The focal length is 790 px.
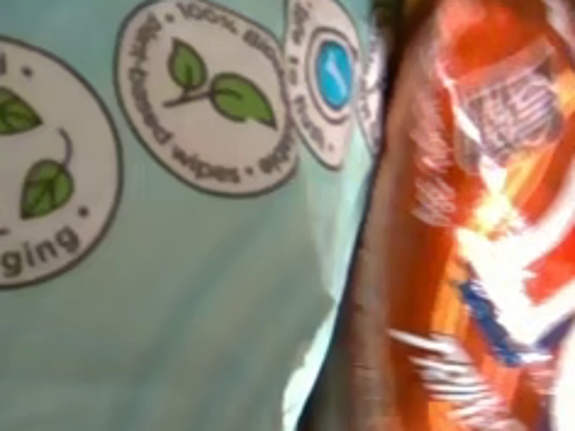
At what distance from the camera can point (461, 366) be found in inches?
3.99

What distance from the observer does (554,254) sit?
4.19 inches

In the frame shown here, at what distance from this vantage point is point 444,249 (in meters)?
0.10

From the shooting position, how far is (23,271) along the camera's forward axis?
7.2 centimetres

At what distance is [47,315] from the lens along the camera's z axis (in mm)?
73

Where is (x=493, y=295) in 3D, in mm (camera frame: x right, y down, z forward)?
(24, 10, 102)

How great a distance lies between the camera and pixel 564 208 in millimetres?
107

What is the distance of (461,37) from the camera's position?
10.3 centimetres

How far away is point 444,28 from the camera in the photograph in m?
0.10

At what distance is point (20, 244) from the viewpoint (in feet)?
0.24
